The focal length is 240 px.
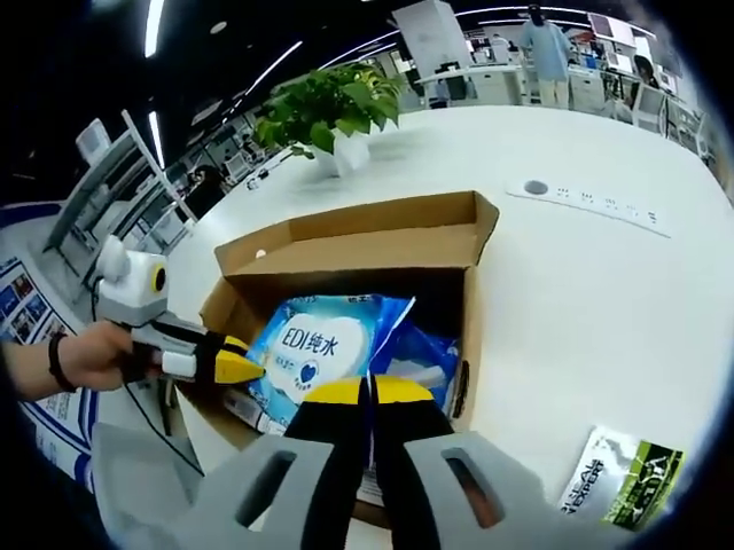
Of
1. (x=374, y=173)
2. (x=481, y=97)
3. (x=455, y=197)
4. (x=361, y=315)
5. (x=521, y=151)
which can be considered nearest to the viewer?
(x=361, y=315)

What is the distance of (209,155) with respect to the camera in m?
4.388

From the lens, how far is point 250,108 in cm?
438.7

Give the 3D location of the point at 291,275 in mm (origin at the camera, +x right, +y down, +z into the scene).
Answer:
(-70, 3, 216)

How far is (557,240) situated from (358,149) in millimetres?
497

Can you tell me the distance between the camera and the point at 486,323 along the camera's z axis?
198 mm

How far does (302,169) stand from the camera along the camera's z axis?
0.832 metres

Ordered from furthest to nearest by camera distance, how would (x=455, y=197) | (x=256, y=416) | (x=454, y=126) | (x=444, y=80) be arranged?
1. (x=444, y=80)
2. (x=454, y=126)
3. (x=455, y=197)
4. (x=256, y=416)

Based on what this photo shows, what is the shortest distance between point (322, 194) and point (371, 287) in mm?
435

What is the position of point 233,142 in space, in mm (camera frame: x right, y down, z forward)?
(-3241, -3119, 4577)

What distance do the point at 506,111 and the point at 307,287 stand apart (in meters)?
0.789

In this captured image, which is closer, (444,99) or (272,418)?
(272,418)

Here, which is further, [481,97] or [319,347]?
[481,97]

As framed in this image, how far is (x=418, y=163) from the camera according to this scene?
473mm

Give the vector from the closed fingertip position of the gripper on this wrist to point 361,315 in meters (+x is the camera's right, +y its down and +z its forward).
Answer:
(-0.015, -0.026, 0.033)

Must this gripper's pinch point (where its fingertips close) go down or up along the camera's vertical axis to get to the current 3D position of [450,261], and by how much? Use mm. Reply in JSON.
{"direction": "up", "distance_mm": 62}

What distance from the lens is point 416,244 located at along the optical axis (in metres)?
0.214

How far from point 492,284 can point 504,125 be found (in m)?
0.522

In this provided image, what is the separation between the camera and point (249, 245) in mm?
318

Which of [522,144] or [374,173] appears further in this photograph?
[374,173]

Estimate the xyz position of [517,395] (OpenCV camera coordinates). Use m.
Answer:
(0.117, 0.097, 0.144)

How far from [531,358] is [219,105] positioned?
21.745ft

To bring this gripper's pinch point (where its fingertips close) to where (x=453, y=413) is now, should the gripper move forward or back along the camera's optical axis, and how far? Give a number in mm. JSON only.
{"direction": "back", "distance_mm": 30}

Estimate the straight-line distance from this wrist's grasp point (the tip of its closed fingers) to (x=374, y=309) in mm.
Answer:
42

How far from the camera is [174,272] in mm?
783

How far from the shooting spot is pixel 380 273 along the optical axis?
17.3 centimetres

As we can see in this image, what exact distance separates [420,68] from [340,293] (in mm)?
5266
